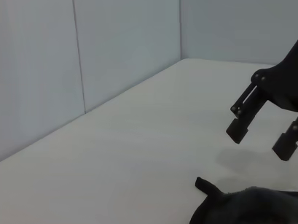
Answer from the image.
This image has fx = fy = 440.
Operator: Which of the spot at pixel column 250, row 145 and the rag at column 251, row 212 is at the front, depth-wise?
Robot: the rag at column 251, row 212
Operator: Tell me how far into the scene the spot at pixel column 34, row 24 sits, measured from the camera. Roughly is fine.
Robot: about 635 millimetres
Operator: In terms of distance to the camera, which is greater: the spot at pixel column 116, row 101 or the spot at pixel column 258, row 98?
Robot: the spot at pixel column 116, row 101
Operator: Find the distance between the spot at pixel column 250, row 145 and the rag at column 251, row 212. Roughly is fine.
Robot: about 198 millimetres
